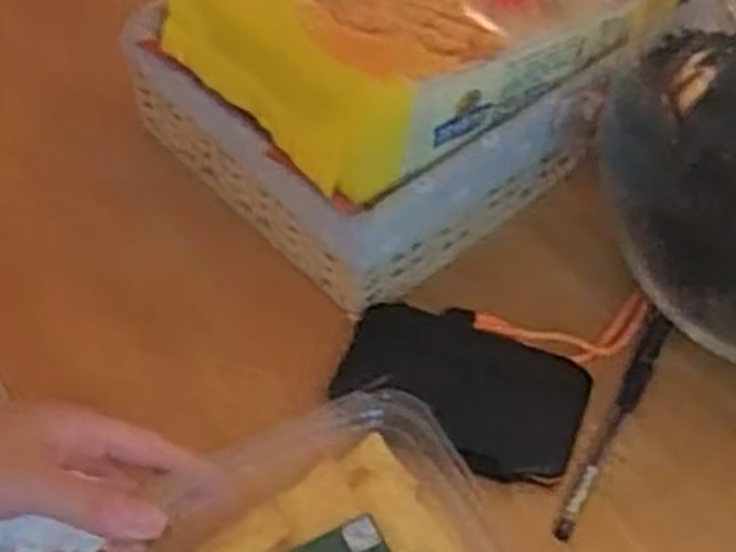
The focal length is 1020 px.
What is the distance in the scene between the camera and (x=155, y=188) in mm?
618

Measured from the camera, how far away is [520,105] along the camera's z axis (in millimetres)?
544

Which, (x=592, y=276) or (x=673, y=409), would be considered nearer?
(x=673, y=409)

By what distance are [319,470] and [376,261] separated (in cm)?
10.7

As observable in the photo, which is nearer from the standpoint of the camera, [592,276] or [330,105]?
[330,105]

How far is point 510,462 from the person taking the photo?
497 mm

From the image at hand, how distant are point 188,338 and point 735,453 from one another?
291 mm

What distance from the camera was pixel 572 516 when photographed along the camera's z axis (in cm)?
47.8

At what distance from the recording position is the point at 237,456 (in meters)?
0.461

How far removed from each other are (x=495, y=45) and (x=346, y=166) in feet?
0.333

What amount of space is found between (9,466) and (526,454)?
233 mm

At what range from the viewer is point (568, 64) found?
548mm

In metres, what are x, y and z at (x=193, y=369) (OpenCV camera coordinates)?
(-0.089, 0.049, 0.539)

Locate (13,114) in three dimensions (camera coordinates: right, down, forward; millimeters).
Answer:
(-210, -96, 637)

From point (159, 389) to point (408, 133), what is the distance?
0.183 meters

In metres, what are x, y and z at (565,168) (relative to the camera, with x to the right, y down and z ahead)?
(0.119, -0.064, 0.607)

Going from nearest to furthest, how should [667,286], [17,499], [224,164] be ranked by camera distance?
[17,499], [667,286], [224,164]

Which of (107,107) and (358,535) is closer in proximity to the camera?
(358,535)

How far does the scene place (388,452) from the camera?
47.0cm

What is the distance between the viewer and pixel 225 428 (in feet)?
1.705

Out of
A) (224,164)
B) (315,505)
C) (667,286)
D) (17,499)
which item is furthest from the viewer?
(224,164)

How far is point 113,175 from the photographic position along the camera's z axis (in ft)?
2.029

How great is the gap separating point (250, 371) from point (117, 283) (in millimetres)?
97
